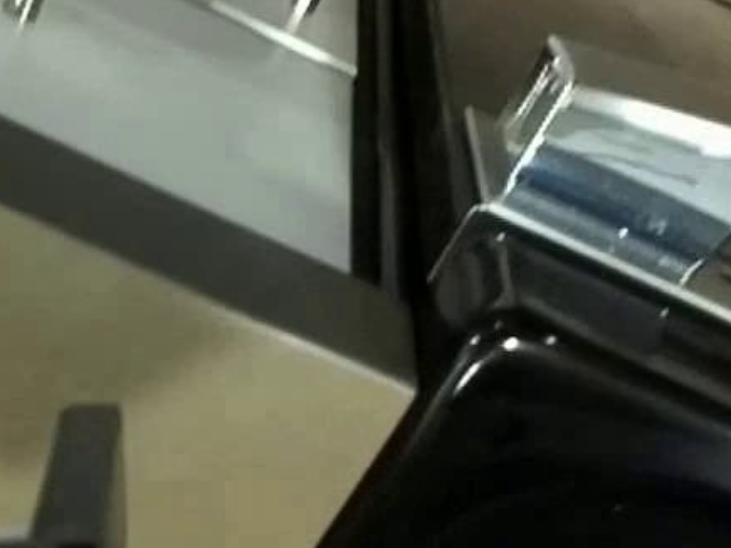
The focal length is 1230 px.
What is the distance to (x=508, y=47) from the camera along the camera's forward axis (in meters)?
0.435

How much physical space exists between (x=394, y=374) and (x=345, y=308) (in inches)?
0.83

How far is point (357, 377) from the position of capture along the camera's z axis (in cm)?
26.1

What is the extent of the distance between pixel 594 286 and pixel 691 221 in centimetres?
3.4

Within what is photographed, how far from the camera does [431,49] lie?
0.404 meters

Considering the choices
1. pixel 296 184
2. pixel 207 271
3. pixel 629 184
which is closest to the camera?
pixel 207 271

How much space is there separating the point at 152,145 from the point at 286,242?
0.148ft

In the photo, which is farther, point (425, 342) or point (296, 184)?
point (296, 184)

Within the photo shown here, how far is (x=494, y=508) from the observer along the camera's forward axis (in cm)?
27.4

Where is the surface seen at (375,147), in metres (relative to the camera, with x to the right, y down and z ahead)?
(0.002, -0.040, 0.398)

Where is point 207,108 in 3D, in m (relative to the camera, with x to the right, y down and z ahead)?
(-0.047, -0.049, 0.362)

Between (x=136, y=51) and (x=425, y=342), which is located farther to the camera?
(x=136, y=51)

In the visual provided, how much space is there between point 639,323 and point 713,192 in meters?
0.040

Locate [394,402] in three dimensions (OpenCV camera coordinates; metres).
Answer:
(0.006, 0.027, 0.264)

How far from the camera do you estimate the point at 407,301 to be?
304mm

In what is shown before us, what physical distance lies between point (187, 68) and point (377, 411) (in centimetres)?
15.8

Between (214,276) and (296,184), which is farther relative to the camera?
(296,184)

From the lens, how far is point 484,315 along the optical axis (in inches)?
10.36

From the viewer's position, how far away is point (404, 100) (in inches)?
16.68

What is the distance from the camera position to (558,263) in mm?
283

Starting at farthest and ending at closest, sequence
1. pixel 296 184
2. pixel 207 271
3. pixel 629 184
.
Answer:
1. pixel 296 184
2. pixel 629 184
3. pixel 207 271

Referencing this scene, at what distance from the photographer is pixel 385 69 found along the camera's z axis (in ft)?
1.469

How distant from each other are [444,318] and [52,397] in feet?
0.287
